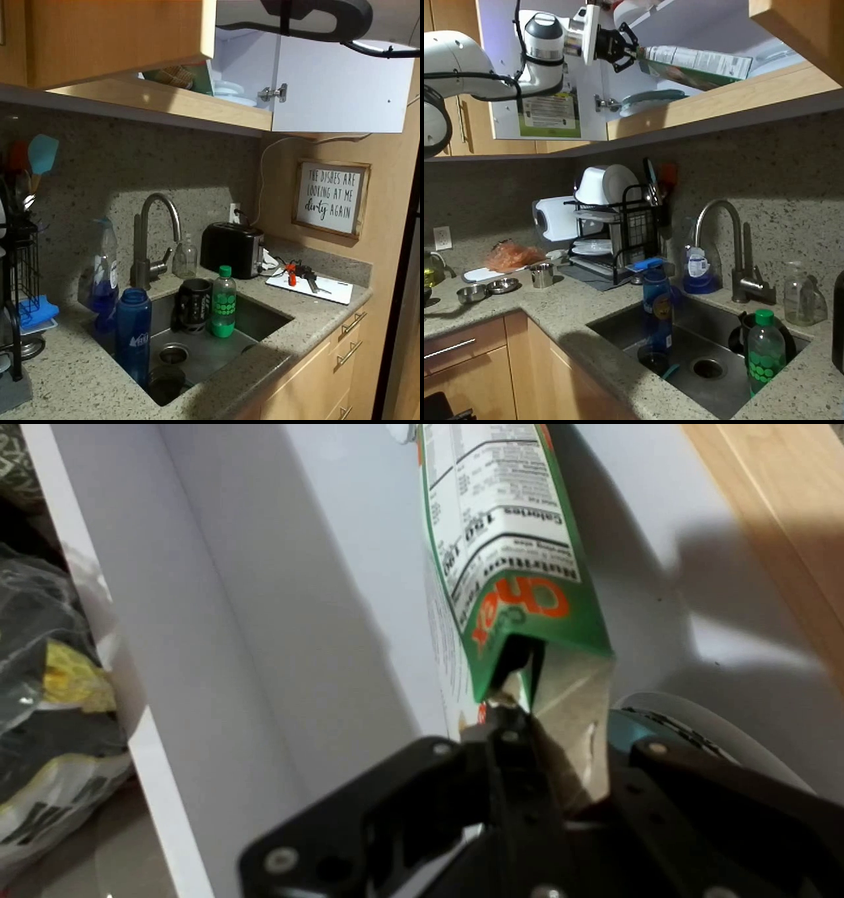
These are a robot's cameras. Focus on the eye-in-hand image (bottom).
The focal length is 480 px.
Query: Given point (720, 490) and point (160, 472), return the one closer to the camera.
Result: Point (720, 490).
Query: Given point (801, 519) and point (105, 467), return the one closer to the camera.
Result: Point (801, 519).
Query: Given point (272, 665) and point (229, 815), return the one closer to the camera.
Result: Point (229, 815).
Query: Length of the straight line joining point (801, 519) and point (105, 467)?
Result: About 41.1 centimetres.
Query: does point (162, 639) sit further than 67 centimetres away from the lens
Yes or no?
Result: No.
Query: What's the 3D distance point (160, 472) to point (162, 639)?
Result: About 25.2 centimetres.
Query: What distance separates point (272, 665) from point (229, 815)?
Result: About 21.8 centimetres.
